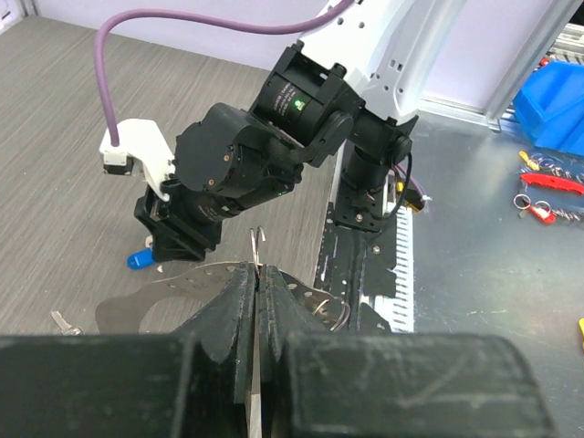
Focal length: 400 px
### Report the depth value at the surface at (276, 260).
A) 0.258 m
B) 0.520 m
B)

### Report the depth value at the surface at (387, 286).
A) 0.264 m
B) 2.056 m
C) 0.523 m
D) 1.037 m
C)

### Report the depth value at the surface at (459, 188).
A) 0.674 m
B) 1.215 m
A)

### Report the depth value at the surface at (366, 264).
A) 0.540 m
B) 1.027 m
A)

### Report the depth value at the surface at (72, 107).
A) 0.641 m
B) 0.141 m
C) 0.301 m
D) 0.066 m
A)

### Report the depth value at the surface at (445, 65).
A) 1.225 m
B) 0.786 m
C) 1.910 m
B)

